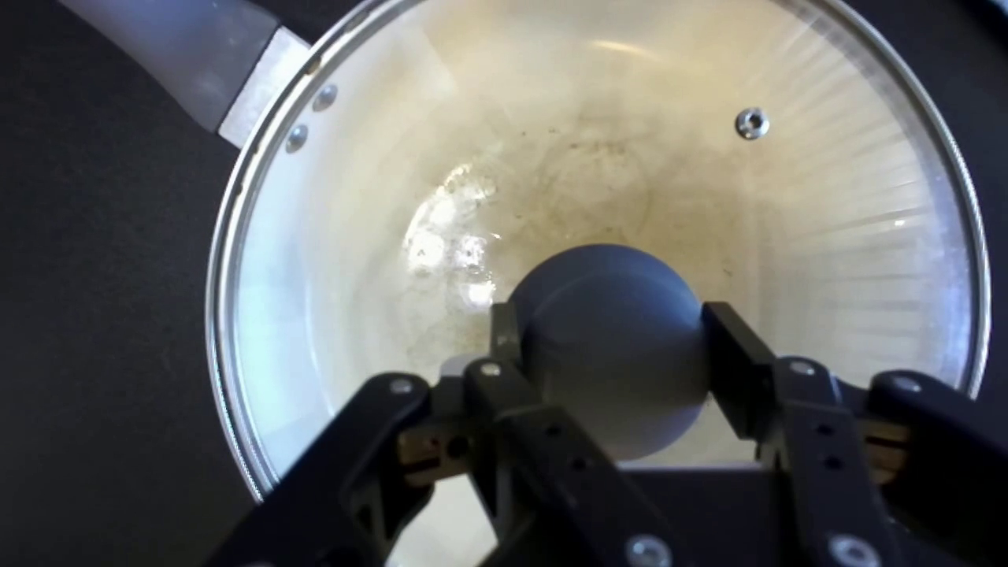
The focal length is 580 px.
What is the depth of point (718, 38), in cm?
22.1
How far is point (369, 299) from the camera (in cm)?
25.7
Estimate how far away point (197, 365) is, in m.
0.287
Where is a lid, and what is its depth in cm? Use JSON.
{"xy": [368, 237], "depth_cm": 25.2}
